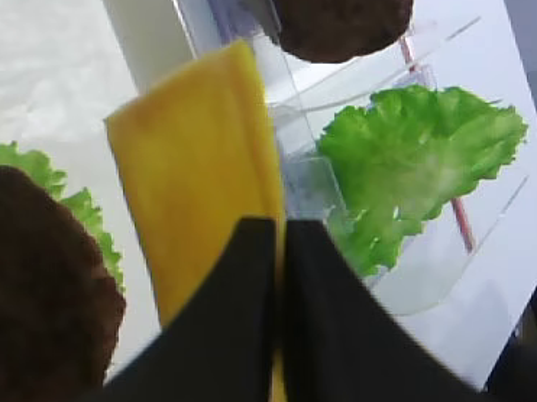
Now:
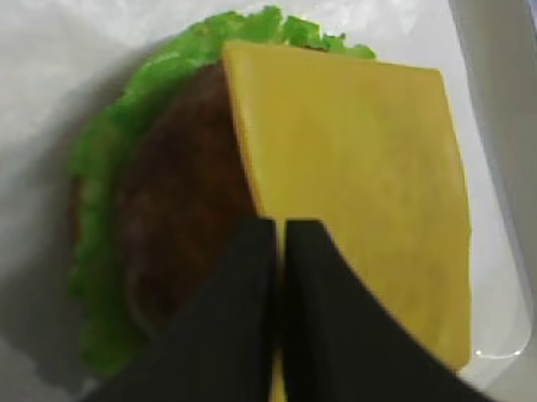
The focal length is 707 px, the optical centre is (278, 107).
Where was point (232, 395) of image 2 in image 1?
on the gripper
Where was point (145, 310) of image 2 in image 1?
out of view
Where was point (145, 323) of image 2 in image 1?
out of view
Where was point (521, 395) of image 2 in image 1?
out of view
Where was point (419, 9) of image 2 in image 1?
[110, 109]
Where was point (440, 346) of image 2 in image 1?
out of view
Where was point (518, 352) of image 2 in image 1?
out of view
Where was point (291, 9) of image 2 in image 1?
out of view
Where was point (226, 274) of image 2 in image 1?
on the gripper
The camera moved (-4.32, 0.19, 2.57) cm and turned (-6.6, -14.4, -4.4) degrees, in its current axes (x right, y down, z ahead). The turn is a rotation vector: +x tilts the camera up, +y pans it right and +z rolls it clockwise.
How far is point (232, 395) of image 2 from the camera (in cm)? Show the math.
Same point in image 1: it moves with the camera, so can't triangulate
Depth: about 6.8 cm
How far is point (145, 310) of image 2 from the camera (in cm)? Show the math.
Same point in image 1: out of view, so can't triangulate
Depth: about 15.1 cm
